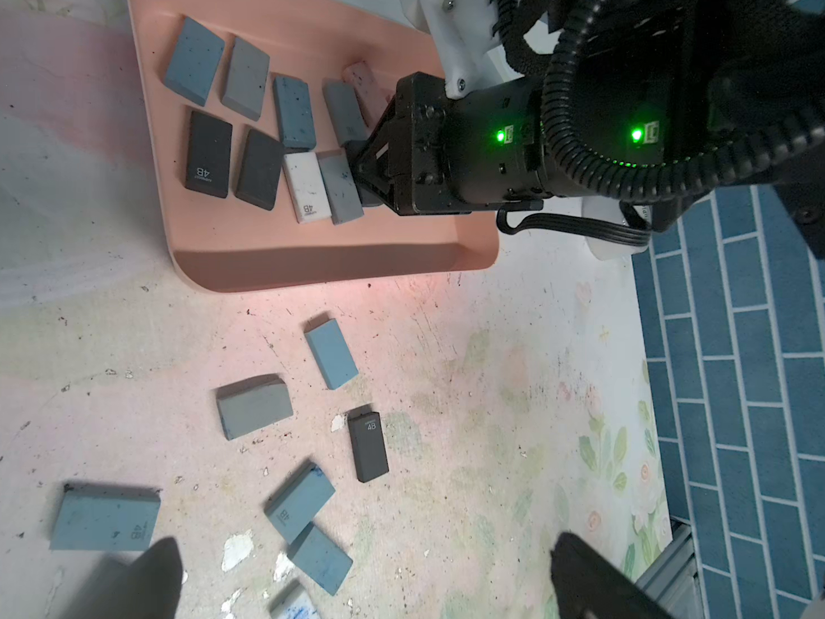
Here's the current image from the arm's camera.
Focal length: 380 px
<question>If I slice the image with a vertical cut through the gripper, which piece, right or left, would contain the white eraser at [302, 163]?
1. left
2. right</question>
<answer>1</answer>
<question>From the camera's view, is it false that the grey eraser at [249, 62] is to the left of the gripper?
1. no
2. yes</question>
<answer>1</answer>
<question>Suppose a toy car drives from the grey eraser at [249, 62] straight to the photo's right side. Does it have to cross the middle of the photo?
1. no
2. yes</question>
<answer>2</answer>
